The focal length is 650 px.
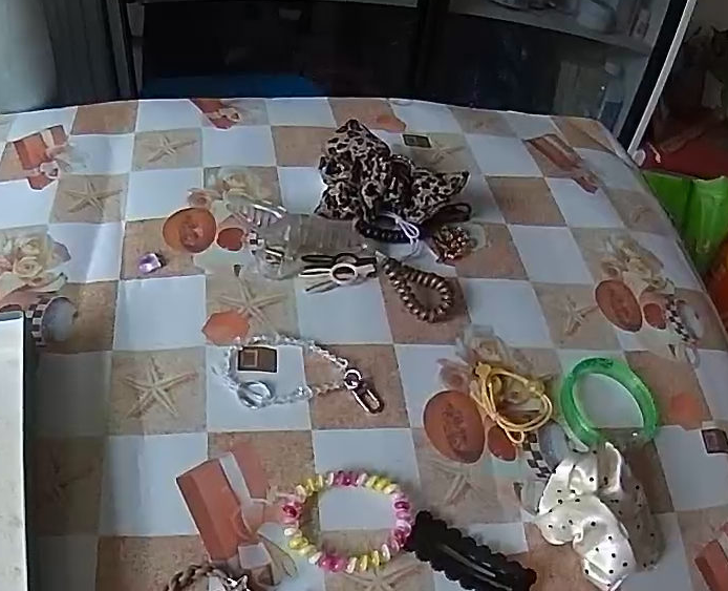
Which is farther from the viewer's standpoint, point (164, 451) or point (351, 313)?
point (351, 313)

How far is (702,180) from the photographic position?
123.5cm

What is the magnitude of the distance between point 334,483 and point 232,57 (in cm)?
86.2

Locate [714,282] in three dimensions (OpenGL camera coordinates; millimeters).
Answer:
(821, 83, -1359)

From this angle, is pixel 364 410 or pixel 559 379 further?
pixel 559 379

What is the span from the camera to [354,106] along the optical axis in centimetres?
65.8

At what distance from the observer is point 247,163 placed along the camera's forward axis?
22.23 inches

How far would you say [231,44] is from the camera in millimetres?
1021

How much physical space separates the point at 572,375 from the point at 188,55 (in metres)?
0.847

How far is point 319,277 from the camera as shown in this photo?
1.572 ft

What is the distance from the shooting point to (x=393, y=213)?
521 millimetres

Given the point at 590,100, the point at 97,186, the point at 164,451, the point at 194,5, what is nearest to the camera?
the point at 164,451

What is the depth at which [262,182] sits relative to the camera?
0.549 metres

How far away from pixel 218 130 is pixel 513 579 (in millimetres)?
460

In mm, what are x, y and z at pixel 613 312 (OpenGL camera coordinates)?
(208, -3, -515)

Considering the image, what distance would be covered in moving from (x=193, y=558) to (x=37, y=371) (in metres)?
0.170

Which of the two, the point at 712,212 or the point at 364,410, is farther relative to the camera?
the point at 712,212

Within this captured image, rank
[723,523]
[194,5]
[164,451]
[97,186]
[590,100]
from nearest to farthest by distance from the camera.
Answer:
[164,451] → [723,523] → [97,186] → [194,5] → [590,100]

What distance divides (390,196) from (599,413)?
22.0cm

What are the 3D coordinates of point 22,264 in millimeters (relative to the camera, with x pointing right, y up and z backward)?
(-255, 34, -448)

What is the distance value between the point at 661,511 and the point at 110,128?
0.567 m

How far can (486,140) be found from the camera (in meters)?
0.649

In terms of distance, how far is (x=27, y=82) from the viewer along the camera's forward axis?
0.583m
